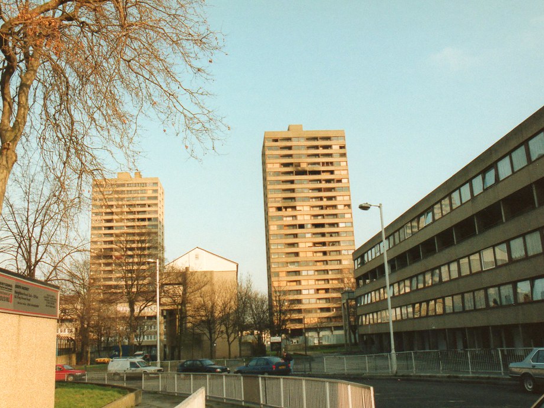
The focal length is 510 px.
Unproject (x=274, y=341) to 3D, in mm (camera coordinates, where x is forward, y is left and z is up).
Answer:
(41380, -195, -11099)

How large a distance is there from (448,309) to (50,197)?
1298 inches

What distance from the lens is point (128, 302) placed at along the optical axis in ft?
164

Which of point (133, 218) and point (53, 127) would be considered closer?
point (53, 127)

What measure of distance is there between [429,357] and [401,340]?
1122 inches

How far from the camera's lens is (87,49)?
10618 mm

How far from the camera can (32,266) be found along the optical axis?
87.2ft

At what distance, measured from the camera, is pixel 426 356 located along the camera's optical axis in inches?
1046

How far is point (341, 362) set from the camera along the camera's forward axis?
3297cm

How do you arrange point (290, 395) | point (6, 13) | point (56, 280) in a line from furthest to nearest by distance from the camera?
point (56, 280) > point (290, 395) > point (6, 13)

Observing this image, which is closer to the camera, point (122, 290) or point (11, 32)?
point (11, 32)

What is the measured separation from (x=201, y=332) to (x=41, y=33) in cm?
6205

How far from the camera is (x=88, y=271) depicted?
45934mm

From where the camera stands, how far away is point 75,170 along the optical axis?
11135mm

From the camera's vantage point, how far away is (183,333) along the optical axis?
67.2 metres

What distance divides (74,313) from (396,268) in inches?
1233

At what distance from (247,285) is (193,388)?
193 feet

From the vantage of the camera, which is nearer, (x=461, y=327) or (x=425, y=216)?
(x=461, y=327)

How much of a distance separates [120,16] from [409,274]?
1652 inches

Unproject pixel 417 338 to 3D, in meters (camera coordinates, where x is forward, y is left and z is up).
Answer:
(47.46, -13.55, -12.53)

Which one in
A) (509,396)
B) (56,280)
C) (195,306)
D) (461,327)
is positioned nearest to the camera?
(509,396)

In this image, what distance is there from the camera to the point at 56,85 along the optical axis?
36.5 ft

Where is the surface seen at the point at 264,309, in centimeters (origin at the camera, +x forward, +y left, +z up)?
(7961, 119, -1637)
